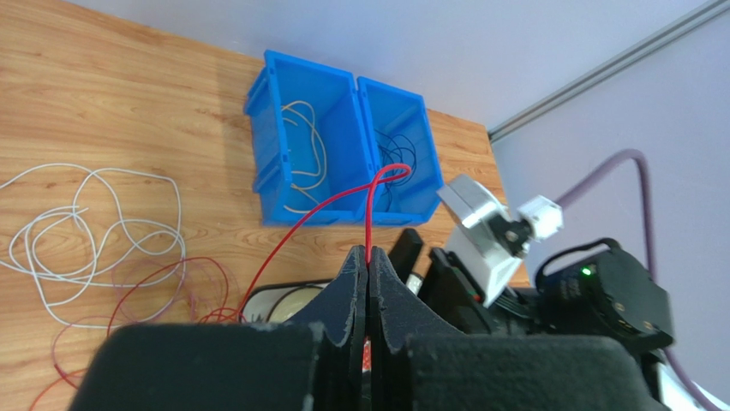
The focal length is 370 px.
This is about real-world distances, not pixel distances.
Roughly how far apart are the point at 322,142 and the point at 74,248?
0.392 metres

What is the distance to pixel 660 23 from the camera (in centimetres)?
74.7

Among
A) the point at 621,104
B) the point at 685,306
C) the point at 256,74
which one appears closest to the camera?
the point at 256,74

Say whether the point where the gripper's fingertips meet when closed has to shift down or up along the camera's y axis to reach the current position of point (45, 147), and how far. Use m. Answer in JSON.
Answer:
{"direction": "up", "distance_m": 0.089}

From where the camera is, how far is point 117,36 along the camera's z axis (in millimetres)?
519

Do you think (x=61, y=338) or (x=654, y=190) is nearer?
(x=61, y=338)

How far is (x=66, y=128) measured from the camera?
0.444 m

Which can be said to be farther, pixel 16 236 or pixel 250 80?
pixel 250 80

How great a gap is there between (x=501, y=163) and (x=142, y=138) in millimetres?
901

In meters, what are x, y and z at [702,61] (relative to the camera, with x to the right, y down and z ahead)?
(0.661, -0.295, 0.731)

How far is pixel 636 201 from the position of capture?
31.69 inches

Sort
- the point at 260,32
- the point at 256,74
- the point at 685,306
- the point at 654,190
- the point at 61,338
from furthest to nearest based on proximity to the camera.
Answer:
the point at 654,190, the point at 685,306, the point at 256,74, the point at 260,32, the point at 61,338

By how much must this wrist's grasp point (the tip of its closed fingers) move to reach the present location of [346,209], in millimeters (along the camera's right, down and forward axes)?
(-39, -17, 459)

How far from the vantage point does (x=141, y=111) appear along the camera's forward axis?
503 millimetres

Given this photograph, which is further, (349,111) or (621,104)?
(621,104)

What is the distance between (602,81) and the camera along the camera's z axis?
87.0cm

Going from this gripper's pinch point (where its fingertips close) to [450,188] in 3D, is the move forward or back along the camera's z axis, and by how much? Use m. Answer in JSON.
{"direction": "forward", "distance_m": 0.077}

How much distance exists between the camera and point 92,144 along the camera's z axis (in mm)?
454

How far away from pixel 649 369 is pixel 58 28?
2.423 ft

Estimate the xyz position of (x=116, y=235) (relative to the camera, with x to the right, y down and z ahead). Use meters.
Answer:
(-0.304, 0.031, 0.438)

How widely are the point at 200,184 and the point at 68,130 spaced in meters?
0.160

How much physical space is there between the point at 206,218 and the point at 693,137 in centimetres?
91.6

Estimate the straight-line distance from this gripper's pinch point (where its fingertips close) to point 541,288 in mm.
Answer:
181

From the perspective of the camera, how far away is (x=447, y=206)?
0.729 ft

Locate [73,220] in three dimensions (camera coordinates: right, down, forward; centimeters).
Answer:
(-34.0, 1.3, 41.8)

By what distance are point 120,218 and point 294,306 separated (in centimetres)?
23.8

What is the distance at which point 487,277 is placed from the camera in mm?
231
